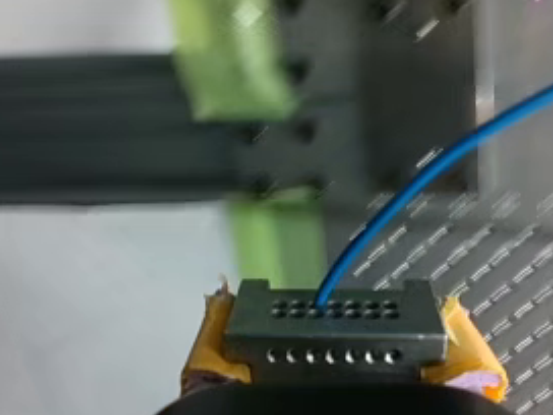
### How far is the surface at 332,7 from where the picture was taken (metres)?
~0.277 m

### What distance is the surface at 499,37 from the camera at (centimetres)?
~26.0 cm

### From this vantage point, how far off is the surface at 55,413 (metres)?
~0.426 m

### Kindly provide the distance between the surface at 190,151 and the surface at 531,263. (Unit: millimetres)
~181 mm

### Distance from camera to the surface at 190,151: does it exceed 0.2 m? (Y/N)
Y

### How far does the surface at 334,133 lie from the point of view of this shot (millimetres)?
~295 mm

